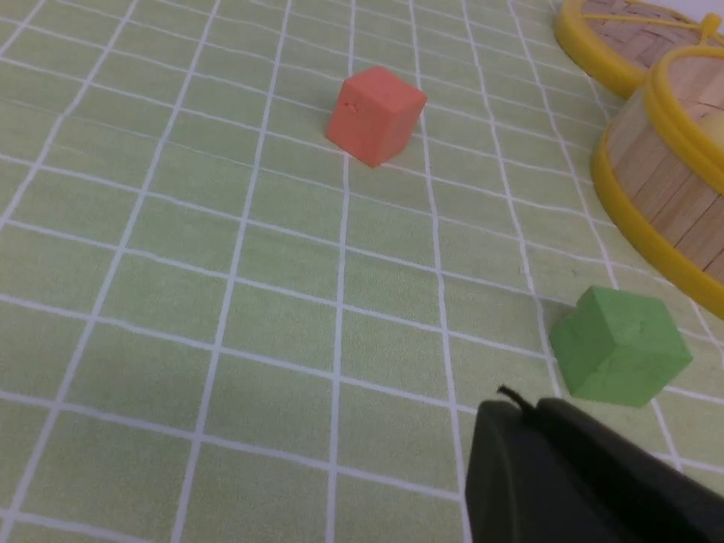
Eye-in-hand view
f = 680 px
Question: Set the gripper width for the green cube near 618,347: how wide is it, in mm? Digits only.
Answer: 55

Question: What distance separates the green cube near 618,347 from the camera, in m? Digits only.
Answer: 0.266

